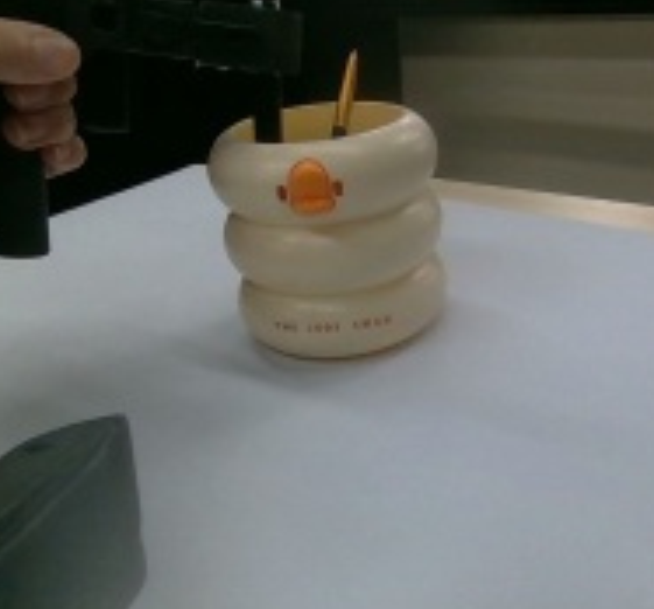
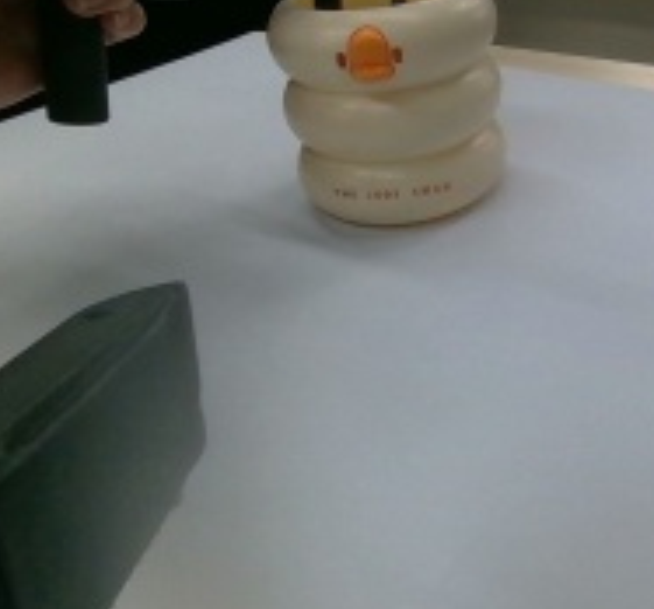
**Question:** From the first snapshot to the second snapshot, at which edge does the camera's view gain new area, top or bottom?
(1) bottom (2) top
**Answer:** (1)

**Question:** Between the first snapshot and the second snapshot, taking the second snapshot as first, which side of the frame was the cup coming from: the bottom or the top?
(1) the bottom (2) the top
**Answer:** (2)

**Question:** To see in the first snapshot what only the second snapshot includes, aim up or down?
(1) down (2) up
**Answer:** (1)

